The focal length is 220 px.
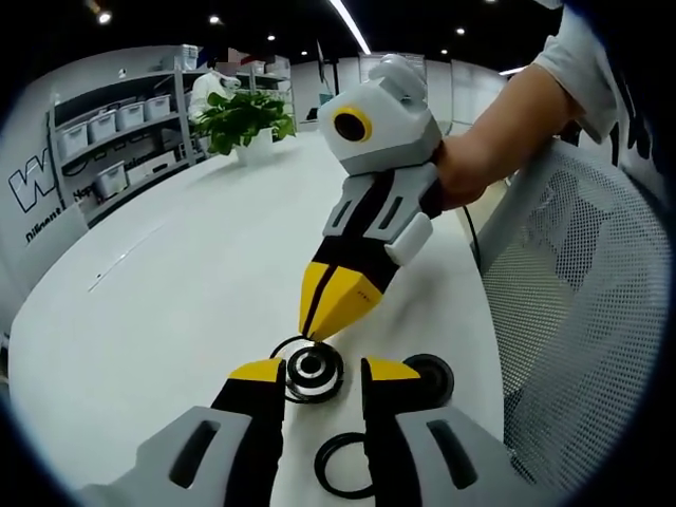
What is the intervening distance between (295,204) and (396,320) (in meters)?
0.282

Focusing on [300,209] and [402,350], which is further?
[300,209]

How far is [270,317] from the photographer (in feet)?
0.622

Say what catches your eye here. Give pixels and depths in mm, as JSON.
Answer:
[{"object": "wheel", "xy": [314, 365], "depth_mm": 132}]

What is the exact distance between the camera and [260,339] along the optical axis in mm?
171

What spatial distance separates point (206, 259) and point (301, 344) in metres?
0.199

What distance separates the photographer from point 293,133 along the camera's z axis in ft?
2.173

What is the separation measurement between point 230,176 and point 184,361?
2.016 ft

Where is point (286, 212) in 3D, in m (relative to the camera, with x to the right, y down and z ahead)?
(-0.074, -0.073, 0.362)

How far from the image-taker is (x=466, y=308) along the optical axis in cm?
18.0

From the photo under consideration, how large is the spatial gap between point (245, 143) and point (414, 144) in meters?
0.706

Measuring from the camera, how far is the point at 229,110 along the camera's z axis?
543 millimetres

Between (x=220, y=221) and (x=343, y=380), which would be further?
(x=220, y=221)

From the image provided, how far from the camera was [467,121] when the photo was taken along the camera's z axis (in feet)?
12.505

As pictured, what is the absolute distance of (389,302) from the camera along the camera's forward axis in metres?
0.197

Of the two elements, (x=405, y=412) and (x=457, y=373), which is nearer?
(x=405, y=412)

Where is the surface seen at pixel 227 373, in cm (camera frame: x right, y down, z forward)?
(-8.1, 9.1, 14.4)

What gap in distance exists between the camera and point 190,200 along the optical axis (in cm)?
49.0
